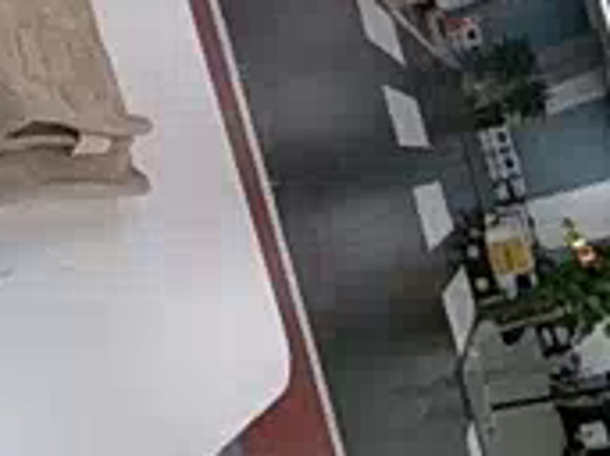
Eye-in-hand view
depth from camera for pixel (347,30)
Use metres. 6.08 m.
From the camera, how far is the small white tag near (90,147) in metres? 0.39 m.
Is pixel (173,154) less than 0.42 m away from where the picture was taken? No.
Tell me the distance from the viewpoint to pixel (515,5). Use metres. 14.58 m.
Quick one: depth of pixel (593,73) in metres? 14.57 m.
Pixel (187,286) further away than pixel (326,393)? No.
